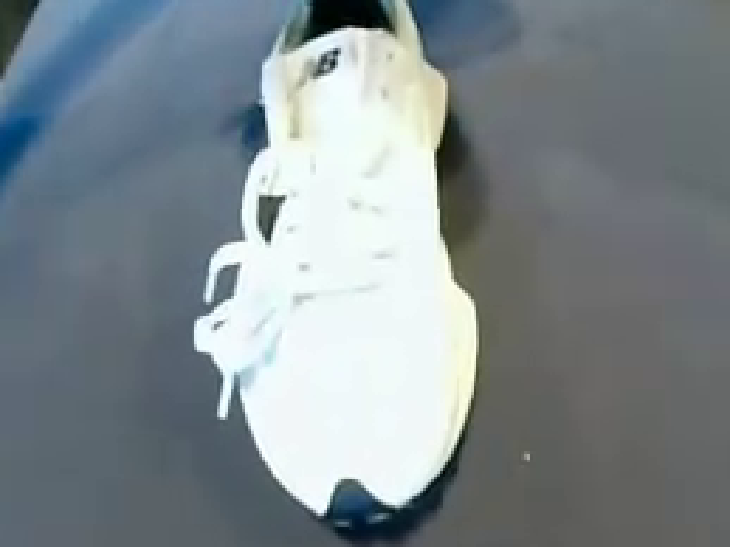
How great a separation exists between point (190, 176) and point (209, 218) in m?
0.046

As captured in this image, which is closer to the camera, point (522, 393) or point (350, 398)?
point (350, 398)

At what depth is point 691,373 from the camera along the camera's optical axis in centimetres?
25.2

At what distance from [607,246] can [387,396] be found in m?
0.156

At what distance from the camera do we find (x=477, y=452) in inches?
9.93

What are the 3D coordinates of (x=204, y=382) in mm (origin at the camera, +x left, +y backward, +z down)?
(85, -300, 52)

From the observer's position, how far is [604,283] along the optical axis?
286 millimetres

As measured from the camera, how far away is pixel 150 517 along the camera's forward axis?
268 mm

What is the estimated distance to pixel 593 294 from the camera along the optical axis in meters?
0.284

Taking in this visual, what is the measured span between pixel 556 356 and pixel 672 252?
0.092 metres

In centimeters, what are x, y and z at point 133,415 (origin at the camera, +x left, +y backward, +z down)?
(12.7, -30.0, 6.8)

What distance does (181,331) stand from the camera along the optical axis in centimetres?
32.0

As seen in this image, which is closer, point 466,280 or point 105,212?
point 466,280

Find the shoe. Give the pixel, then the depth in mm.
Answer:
(359, 297), 233 mm

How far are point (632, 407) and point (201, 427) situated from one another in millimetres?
212

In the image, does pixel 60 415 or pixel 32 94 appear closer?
pixel 60 415

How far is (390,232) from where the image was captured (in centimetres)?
24.7

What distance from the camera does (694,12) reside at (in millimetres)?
407
